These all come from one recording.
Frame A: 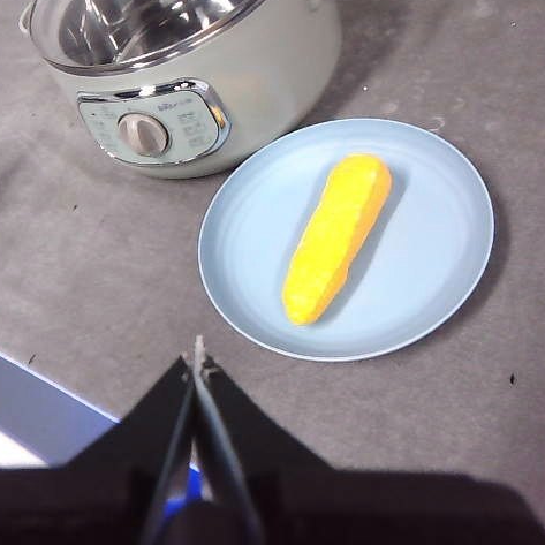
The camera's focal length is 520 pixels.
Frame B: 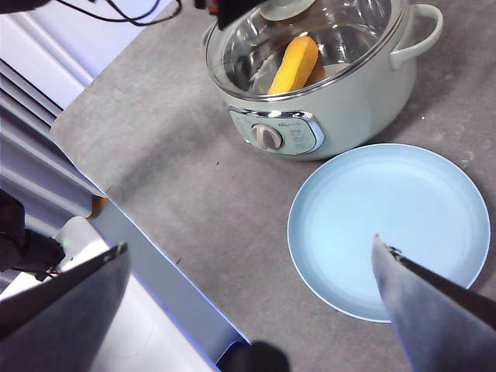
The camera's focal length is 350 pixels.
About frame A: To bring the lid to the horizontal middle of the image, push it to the right.
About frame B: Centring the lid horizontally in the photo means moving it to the left.
